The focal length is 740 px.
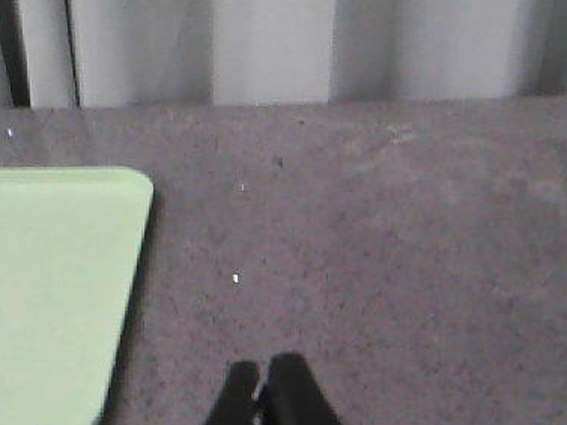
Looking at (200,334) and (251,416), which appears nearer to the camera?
(251,416)

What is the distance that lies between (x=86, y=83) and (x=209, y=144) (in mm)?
145

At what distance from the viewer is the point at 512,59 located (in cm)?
67.5

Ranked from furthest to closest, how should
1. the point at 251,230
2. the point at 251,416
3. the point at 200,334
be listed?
the point at 251,230 > the point at 200,334 > the point at 251,416

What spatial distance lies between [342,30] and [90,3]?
218 mm

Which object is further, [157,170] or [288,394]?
[157,170]

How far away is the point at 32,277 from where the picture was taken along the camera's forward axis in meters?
0.459

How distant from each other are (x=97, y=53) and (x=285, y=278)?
1.024 feet

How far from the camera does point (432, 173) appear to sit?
22.38 inches

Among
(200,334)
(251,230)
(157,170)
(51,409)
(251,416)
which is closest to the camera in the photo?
(251,416)

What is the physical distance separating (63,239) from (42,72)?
0.233 m

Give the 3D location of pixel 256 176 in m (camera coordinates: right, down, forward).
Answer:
(-0.021, -0.028, 0.565)

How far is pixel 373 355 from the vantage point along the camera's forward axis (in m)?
0.406

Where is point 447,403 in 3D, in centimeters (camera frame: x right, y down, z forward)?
(8.3, 9.7, 37.9)

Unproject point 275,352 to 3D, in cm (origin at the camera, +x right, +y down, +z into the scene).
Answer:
(-0.4, 7.7, 40.8)

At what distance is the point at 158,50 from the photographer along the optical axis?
666 millimetres

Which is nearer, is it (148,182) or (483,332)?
(483,332)

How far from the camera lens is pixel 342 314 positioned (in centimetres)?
43.4

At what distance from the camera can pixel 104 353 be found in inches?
15.82

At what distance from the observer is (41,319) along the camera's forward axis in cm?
42.6

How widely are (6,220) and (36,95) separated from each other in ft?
0.662

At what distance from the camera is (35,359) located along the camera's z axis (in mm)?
400

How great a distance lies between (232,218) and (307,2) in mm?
229
